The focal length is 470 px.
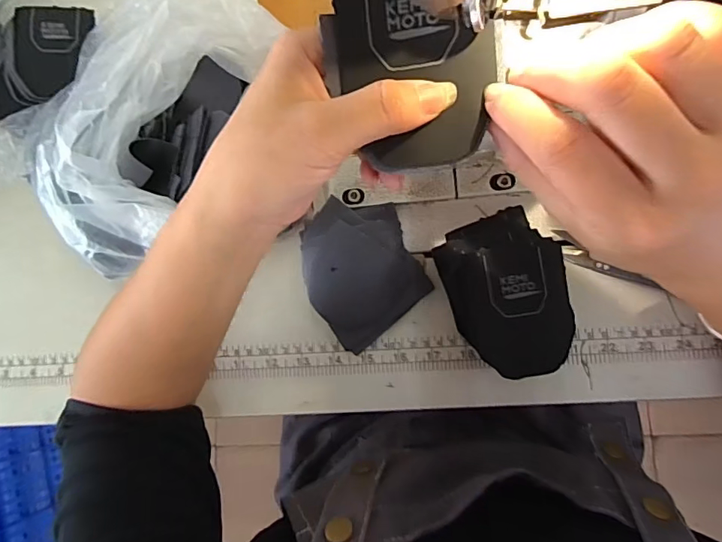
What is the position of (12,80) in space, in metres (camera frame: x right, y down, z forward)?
(-0.293, -0.160, 0.394)

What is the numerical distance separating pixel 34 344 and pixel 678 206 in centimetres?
47.0

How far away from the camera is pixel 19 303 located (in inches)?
16.12

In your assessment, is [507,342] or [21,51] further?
[21,51]

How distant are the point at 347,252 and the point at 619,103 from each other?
23.1 centimetres

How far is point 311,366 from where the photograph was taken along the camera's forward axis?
0.368 meters

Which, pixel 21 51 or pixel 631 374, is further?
pixel 21 51

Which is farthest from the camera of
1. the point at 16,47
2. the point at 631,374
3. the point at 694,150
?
the point at 16,47

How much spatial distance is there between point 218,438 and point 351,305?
36.46 inches

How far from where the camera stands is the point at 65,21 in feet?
1.305

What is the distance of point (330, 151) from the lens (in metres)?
0.177

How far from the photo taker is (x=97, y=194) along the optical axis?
0.324m

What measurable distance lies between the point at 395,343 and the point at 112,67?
0.274 m

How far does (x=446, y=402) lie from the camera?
0.353 meters

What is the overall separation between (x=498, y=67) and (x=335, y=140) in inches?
2.82

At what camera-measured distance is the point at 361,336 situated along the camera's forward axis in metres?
0.356

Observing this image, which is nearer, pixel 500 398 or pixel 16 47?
pixel 500 398

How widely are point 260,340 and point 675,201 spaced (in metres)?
0.298

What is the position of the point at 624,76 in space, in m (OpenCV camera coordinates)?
(0.077, -0.057, 0.138)

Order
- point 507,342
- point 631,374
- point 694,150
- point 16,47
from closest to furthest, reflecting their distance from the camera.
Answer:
point 694,150 → point 507,342 → point 631,374 → point 16,47

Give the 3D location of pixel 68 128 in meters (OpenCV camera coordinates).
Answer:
(-0.184, -0.090, 0.296)

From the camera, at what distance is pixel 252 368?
374 mm

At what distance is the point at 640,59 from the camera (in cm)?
14.2
